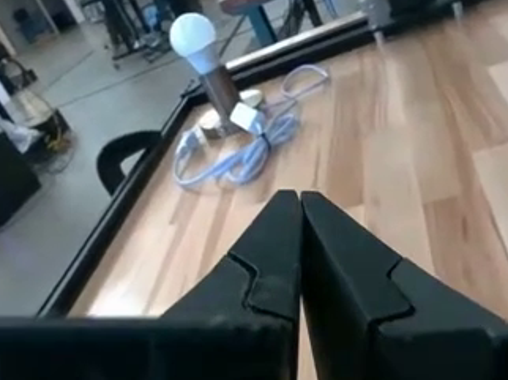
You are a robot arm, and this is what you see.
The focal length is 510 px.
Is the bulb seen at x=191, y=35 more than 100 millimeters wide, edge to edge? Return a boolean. false
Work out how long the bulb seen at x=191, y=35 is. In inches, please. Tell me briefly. The estimated length of the bulb seen at x=191, y=35 is 3 inches.
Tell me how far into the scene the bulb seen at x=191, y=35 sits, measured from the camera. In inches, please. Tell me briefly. The range from the camera to the bulb seen at x=191, y=35 is 25 inches.
